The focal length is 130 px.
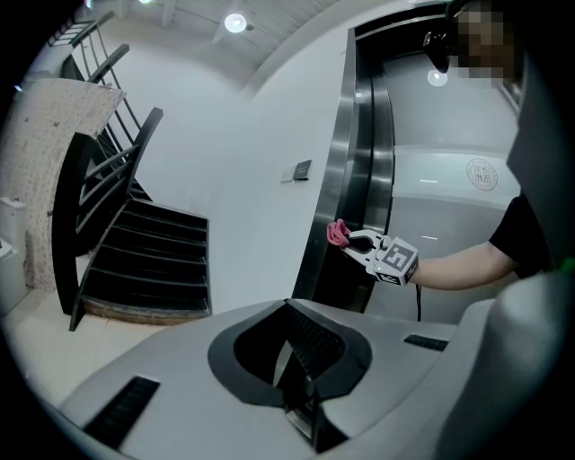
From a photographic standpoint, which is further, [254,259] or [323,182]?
[254,259]

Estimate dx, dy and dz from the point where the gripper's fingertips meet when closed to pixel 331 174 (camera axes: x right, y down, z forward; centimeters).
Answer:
(13.0, -21.1, 27.6)

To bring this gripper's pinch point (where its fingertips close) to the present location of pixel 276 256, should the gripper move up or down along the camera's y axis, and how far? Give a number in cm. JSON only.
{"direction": "down", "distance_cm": 7.4}

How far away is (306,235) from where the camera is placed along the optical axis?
466mm

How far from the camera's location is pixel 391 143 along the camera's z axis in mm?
451

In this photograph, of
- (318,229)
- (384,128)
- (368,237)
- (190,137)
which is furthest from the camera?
(190,137)

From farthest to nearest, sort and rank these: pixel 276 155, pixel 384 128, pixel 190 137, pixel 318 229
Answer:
pixel 190 137 > pixel 276 155 > pixel 384 128 > pixel 318 229

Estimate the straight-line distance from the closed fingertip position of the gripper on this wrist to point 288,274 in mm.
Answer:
399

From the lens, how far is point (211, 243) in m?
1.488

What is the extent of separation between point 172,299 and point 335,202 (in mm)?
1452

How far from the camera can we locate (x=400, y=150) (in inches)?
16.72

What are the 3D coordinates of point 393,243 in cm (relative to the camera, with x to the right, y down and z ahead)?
(22.9, 3.5, 24.7)

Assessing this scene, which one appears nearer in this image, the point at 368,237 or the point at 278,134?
the point at 368,237

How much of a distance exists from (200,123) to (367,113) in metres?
3.183

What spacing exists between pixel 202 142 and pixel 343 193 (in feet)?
10.442

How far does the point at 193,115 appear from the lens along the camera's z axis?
2002 millimetres

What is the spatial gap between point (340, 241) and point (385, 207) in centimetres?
28.6

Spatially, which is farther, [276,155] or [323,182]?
[276,155]

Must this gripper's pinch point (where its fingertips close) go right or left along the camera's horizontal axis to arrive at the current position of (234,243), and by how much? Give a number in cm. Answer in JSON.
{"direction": "left", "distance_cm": 37.4}

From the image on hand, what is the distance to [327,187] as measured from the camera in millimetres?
389

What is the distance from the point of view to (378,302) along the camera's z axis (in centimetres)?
39.0

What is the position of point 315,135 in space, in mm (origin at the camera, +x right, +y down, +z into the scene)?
(133, -415, 540)

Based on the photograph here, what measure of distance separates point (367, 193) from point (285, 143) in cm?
53.4

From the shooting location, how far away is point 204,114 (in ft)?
6.979

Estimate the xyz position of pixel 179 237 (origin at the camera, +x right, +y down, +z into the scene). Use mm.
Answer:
(-1306, 135, 1397)

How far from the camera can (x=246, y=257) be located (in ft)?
2.461

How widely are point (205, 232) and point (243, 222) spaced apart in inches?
43.04
